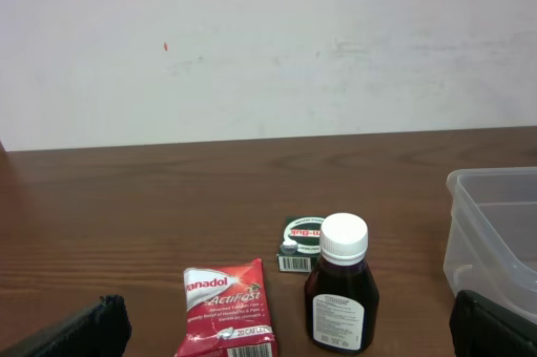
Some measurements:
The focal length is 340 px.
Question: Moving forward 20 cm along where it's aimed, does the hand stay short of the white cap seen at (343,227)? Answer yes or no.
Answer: no

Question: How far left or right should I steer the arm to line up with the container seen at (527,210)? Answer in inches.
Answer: right: 9 in

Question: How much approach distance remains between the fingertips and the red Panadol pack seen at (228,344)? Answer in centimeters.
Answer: 9 cm

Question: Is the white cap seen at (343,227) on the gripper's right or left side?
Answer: right

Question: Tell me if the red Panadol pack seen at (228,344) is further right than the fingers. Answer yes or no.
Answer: no

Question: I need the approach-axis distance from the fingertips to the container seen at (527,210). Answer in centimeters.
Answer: 19 cm

